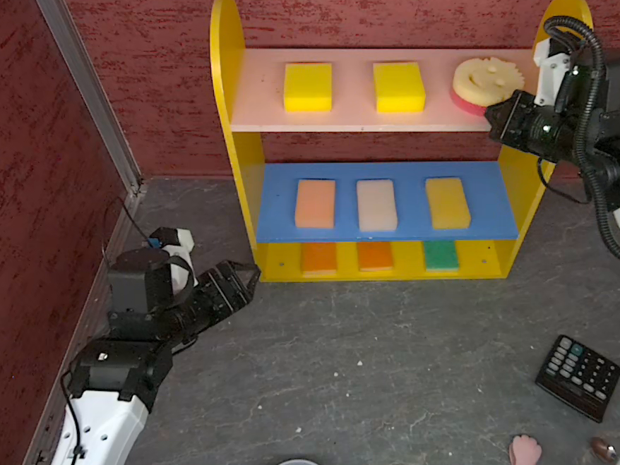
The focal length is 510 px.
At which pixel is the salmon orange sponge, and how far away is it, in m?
(316, 200), 0.972 m
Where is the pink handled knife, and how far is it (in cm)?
(525, 454), 81.5 cm
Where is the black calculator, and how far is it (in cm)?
(581, 378), 89.8 cm
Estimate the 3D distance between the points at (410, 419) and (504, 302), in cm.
31.5
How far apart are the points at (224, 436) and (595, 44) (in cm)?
78.3
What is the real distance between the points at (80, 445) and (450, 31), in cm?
87.4
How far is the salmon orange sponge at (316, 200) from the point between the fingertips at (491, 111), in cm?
38.0
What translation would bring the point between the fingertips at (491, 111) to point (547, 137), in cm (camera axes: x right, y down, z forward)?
3.1, 6.1, -12.9
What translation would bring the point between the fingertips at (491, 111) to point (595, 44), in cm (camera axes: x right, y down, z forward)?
3.5, -0.8, -24.0
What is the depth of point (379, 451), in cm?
84.0
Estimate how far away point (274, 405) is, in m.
0.89
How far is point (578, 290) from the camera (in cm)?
105.2
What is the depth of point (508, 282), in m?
1.06
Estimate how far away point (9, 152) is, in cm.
82.9
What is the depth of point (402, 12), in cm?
93.6
